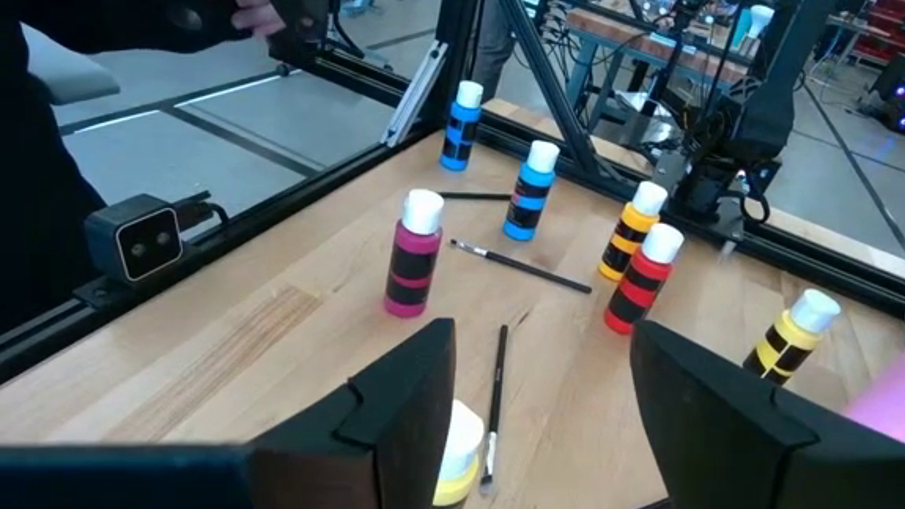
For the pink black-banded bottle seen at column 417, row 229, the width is 3.1 cm.
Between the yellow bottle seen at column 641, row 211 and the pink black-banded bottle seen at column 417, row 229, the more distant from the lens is the yellow bottle.
